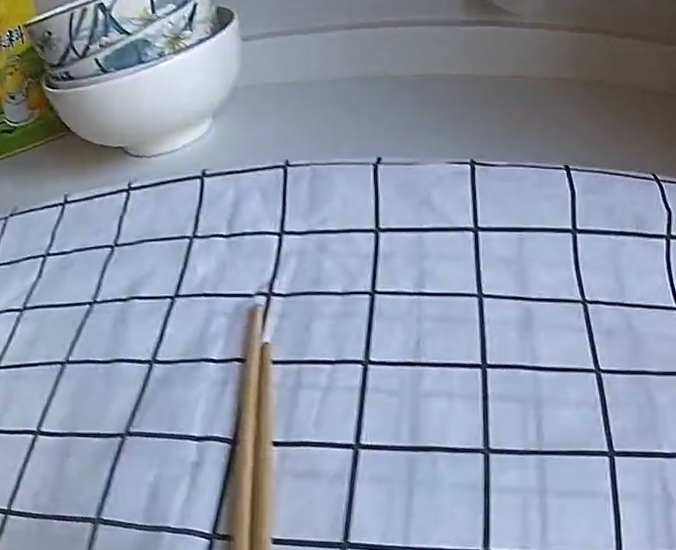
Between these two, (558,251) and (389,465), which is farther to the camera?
(558,251)

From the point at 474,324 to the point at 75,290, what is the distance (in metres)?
0.200

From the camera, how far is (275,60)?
44.3cm

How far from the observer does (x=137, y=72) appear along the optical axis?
323 mm

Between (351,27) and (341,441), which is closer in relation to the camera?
(341,441)

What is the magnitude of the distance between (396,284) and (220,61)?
7.53 inches

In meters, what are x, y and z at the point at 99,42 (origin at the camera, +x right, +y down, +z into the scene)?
(-0.131, -0.142, 0.310)

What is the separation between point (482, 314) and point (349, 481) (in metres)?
0.095

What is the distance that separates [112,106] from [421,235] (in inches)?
7.86

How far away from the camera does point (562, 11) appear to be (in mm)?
394

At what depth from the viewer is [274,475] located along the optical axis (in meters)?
0.203

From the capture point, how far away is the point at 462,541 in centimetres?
17.7

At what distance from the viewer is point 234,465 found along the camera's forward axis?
0.674 feet

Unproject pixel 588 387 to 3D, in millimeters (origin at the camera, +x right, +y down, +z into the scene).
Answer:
(98, 39, 216)

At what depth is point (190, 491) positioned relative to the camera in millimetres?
201

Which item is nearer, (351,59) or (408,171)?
(408,171)

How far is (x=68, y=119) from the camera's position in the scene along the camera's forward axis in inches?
13.98

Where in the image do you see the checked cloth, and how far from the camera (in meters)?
[597, 413], 0.207 meters
